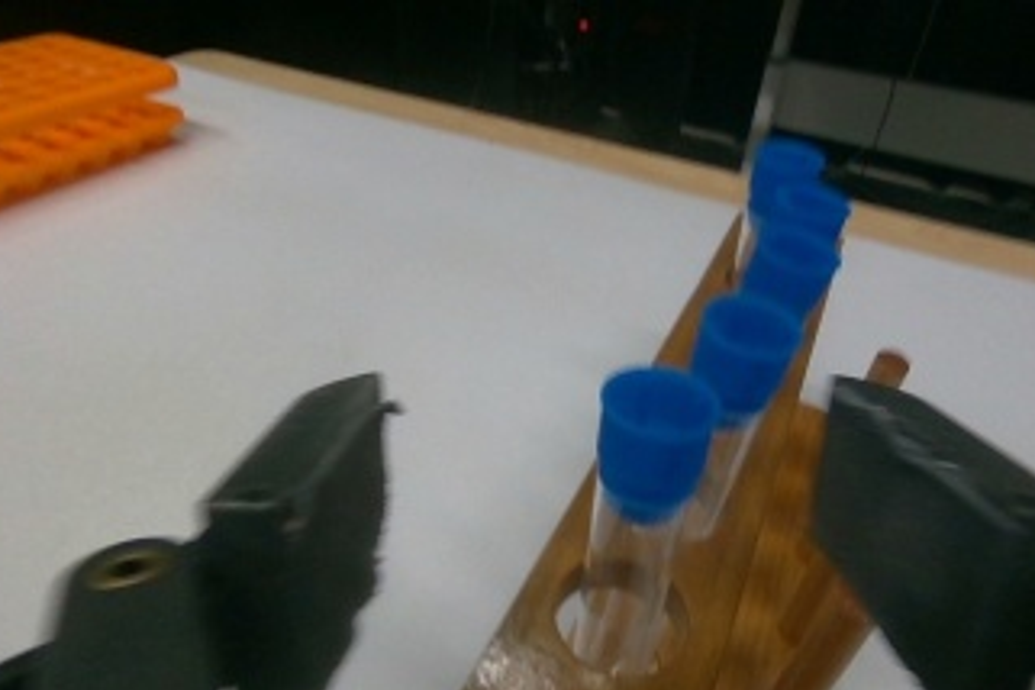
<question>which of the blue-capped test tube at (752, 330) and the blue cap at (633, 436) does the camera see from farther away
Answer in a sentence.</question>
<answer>Of the blue-capped test tube at (752, 330) and the blue cap at (633, 436), the more distant from the viewpoint is the blue-capped test tube.</answer>
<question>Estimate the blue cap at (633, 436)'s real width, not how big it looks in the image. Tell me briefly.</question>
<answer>Width-wise, the blue cap at (633, 436) comes in at 1.5 centimeters.</answer>
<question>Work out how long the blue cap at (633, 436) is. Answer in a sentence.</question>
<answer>The true length of the blue cap at (633, 436), not its pixel size, is 2.2 centimeters.</answer>
